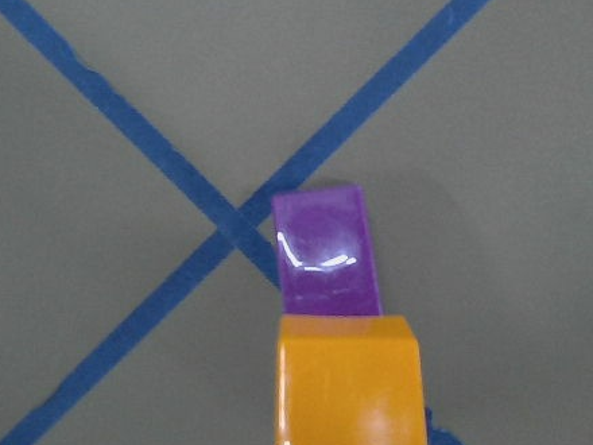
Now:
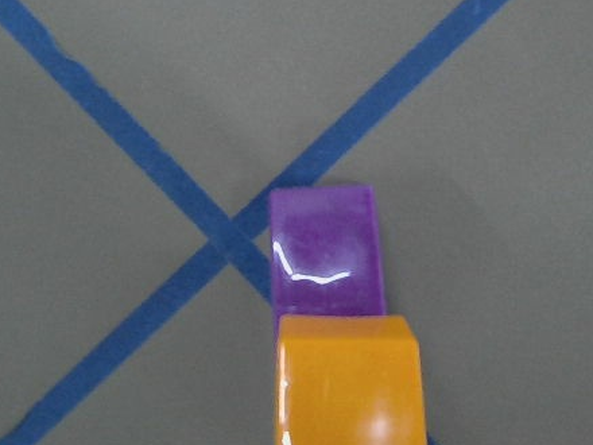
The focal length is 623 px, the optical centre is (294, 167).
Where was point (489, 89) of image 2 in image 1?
[463, 90]
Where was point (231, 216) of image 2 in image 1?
[236, 206]
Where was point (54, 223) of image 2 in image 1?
[79, 216]
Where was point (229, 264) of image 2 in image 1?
[236, 249]
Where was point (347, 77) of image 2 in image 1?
[336, 82]
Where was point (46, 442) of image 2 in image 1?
[78, 409]
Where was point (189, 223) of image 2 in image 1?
[199, 213]
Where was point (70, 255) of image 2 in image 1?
[95, 244]
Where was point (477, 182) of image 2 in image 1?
[453, 172]
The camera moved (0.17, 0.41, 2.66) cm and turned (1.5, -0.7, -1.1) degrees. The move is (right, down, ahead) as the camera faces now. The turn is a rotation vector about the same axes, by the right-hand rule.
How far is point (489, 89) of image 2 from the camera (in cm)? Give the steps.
Match in image 1: (463, 90)
Lens distortion: small
With the camera's turn undone = (463, 90) rotated by (-1.5, 0.7, 1.1) degrees = (472, 110)
Shift in y = 110 - 89 = 21 px
Pixels from centre = 110 - 167 = -57 px
Depth = (focal length · move down - pixels from centre · move ahead) / shift = (623 · 0.41 - (-57) · 2.66) / 21 = (255.43 - (-151.62)) / 21 = 407.05 / 21 = 19.4 cm
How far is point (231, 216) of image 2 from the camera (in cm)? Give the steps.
Match in image 1: (236, 206)
Lens distortion: small
With the camera's turn undone = (236, 206) rotated by (-1.5, 0.7, 1.1) degrees = (243, 221)
Shift in x = 243 - 231 = 12 px
Pixels from centre = 243 - 294 = -51 px
Depth = (focal length · move right - pixels from centre · move ahead) / shift = (623 · 0.17 - (-51) · 2.66) / 12 = (105.91 - (-135.66)) / 12 = 241.57 / 12 = 20.1 cm
